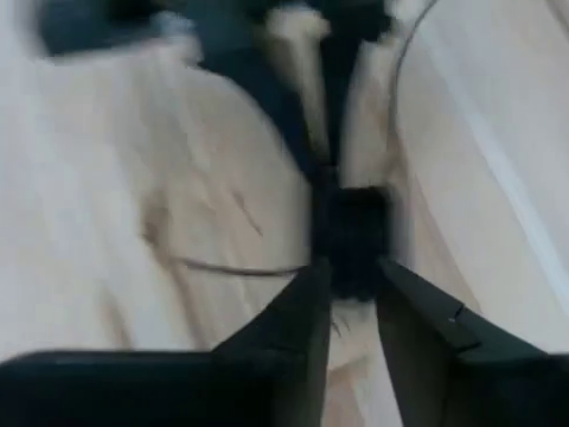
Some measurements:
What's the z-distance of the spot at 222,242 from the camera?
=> 19.0 centimetres.
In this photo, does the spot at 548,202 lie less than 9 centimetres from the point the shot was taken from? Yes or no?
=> No.
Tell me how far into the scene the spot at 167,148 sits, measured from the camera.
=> 20.2 centimetres.
